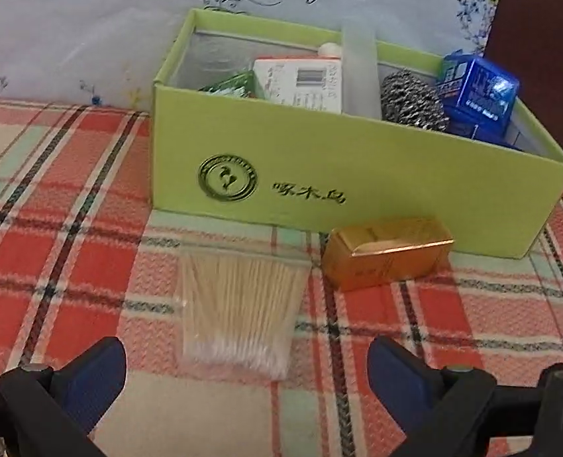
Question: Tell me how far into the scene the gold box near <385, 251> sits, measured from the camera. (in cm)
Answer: 27.4 cm

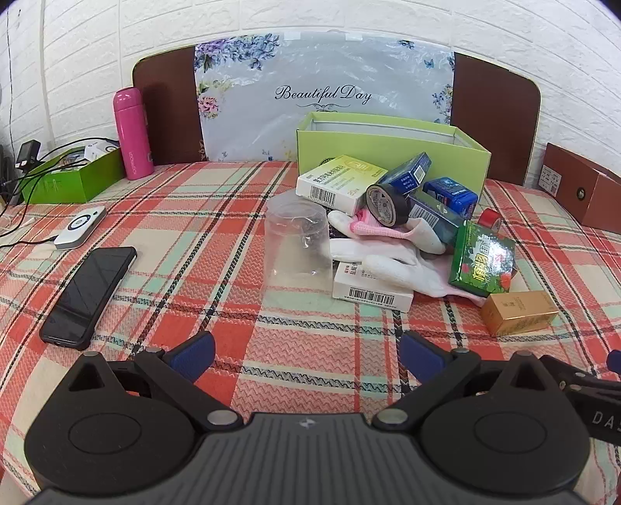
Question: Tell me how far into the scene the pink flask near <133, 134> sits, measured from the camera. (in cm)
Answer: 45.6 cm

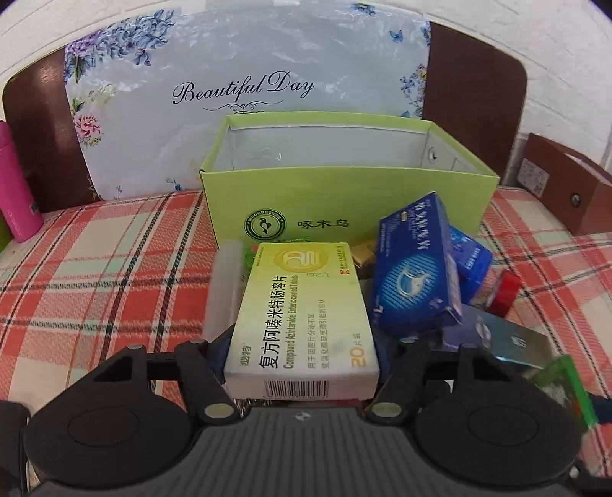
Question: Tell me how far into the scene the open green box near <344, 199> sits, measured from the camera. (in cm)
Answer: 22.7 cm

